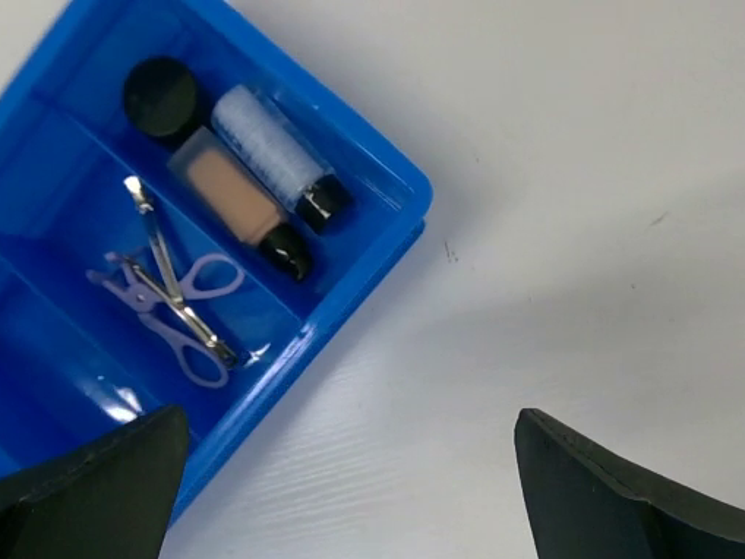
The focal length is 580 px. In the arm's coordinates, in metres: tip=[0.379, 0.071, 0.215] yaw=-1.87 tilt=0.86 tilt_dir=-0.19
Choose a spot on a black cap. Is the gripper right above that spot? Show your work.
Black cap: pixel (284, 250)
Where the gripper would land: (404, 372)
Offset right in the image: about -0.065 m
Offset up in the image: about 0.069 m
Image right, in the arm's axes = (cos(yaw), sin(yaw)) = (cos(-1.87), sin(-1.87)) = (-0.295, -0.956)
Image up, in the arm's axes = (-sin(yaw), cos(yaw)) = (0.956, -0.295)
Move = offset right * image right + offset up * image up = -0.065 * (-0.295, -0.956) + 0.069 * (0.956, -0.295) = (0.085, 0.042) m
Target = tip + move = (0.379, 0.071) + (0.085, 0.042) = (0.464, 0.113) m
Length of the move = sqrt(0.085^2 + 0.042^2) = 0.095 m
Lined up (within 0.02 m)? 0.095 >= 0.02, so no
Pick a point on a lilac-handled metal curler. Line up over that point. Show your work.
Lilac-handled metal curler: pixel (207, 373)
Where the gripper would land: (404, 372)
Offset right in the image: about -0.121 m
Offset up in the image: about -0.003 m
Image right, in the arm's axes = (cos(yaw), sin(yaw)) = (cos(-1.87), sin(-1.87)) = (-0.295, -0.956)
Image up, in the arm's axes = (-sin(yaw), cos(yaw)) = (0.956, -0.295)
Move = offset right * image right + offset up * image up = -0.121 * (-0.295, -0.956) + (-0.003) * (0.956, -0.295) = (0.033, 0.117) m
Target = tip + move = (0.379, 0.071) + (0.033, 0.117) = (0.412, 0.188) m
Length of the move = sqrt(0.033^2 + 0.117^2) = 0.122 m
Lined up already (within 0.02 m)? 0.122 >= 0.02, so no
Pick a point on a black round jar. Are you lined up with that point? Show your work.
Black round jar: pixel (160, 95)
Where the gripper would land: (404, 372)
Offset right in the image: about -0.135 m
Offset up in the image: about 0.155 m
Image right, in the arm's axes = (cos(yaw), sin(yaw)) = (cos(-1.87), sin(-1.87)) = (-0.295, -0.956)
Image up, in the arm's axes = (-sin(yaw), cos(yaw)) = (0.956, -0.295)
Move = offset right * image right + offset up * image up = -0.135 * (-0.295, -0.956) + 0.155 * (0.956, -0.295) = (0.188, 0.083) m
Target = tip + move = (0.379, 0.071) + (0.188, 0.083) = (0.567, 0.154) m
Length of the move = sqrt(0.188^2 + 0.083^2) = 0.206 m
Lined up (within 0.02 m)? 0.206 >= 0.02, so no
